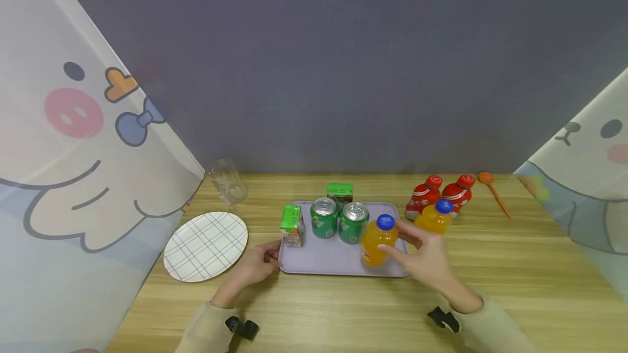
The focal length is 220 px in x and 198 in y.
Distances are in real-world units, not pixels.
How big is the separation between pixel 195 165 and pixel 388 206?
590mm

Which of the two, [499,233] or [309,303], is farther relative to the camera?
[499,233]

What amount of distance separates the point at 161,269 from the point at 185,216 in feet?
0.525

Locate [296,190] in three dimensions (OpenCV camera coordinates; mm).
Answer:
(-60, 49, 682)

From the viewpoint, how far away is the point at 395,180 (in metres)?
0.706

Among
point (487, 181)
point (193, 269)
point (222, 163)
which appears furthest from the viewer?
point (487, 181)

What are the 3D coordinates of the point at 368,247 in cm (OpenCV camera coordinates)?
(10.1, 15.4, 43.1)

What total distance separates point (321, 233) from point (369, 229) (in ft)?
0.527

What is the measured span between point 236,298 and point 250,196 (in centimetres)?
33.2

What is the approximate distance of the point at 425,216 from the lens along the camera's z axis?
468 millimetres

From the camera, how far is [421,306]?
1.415ft

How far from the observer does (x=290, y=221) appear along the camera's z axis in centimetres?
47.7

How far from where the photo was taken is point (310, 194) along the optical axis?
26.43 inches

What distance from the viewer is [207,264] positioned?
0.518 m

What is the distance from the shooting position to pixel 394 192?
26.20 inches

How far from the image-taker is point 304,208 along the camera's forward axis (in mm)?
620

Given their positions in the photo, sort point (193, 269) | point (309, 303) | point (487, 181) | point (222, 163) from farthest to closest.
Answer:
1. point (487, 181)
2. point (222, 163)
3. point (193, 269)
4. point (309, 303)

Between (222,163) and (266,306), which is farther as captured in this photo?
(222,163)

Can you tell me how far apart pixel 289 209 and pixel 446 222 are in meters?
0.334

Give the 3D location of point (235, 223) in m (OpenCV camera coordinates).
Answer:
(-0.217, 0.141, 0.593)

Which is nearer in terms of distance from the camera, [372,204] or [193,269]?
[193,269]

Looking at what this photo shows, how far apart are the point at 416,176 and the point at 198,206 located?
682 millimetres

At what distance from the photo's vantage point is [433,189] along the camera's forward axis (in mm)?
497
